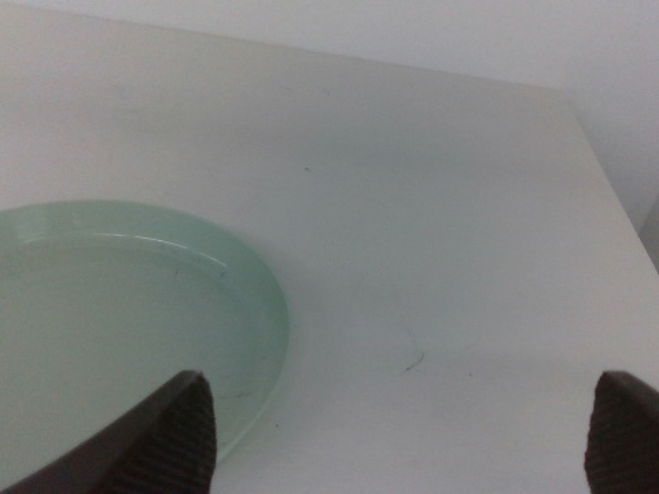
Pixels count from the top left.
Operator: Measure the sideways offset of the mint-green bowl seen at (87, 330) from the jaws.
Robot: About 5.4 inches left.
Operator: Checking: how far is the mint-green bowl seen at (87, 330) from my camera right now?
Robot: Maybe 11.3 inches.
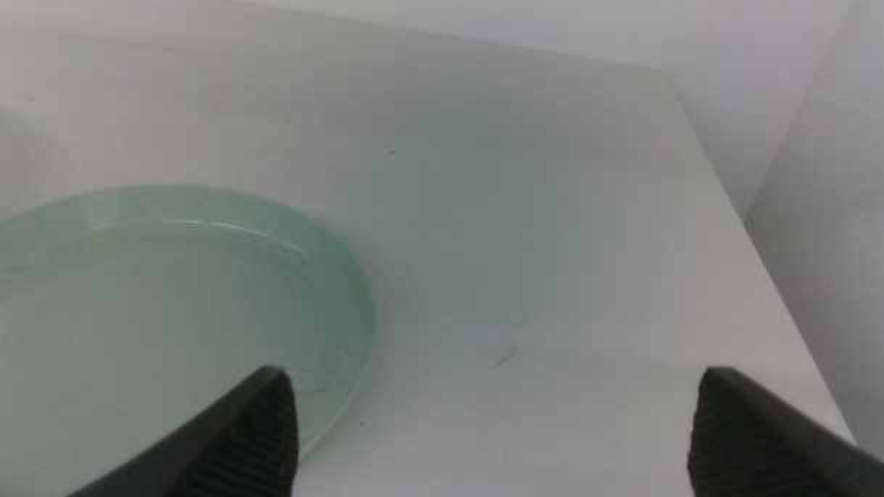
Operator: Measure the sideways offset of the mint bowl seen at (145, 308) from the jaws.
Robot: About 5.8 inches left.
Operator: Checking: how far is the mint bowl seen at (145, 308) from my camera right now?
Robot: Maybe 11.5 inches.
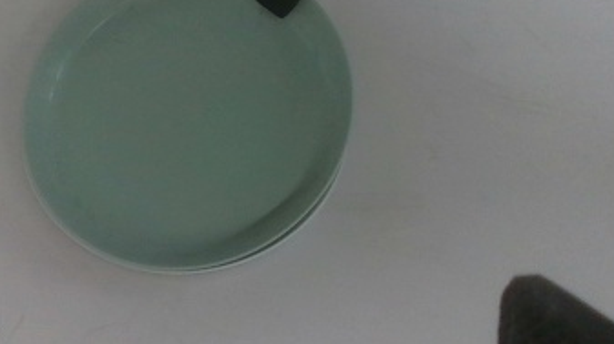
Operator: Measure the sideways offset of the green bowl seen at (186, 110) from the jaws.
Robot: About 1.0 inches left.
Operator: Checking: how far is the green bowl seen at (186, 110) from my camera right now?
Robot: Maybe 19.1 inches.
